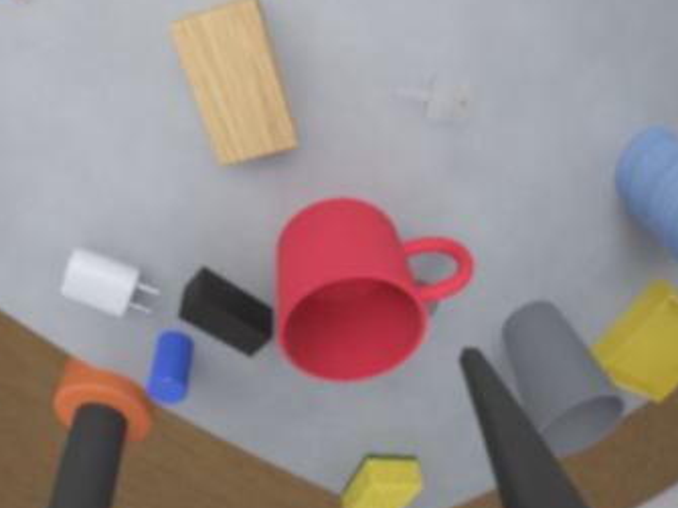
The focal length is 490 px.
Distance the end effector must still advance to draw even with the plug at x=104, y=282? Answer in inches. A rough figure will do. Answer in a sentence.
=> Along the tool axis, the plug at x=104, y=282 sits beyond the tool tip by 7 in.
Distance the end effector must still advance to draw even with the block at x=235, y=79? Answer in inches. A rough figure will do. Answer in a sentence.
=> Counting only the direction the gripper points, the block at x=235, y=79 is ahead of the jaw tips by 7 in.
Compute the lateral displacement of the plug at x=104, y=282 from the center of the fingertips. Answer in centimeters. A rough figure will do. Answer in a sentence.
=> Laterally, the plug at x=104, y=282 lies away from the gripper tips by 10 cm left.
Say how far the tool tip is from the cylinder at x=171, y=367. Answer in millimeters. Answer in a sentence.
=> The gap from the gripper tips to the cylinder at x=171, y=367 is around 262 mm.
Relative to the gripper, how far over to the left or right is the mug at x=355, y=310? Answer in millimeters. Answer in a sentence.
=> The left/right displacement of the mug at x=355, y=310 relative to the tool tip is 68 mm right.
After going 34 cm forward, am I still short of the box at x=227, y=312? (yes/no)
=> no
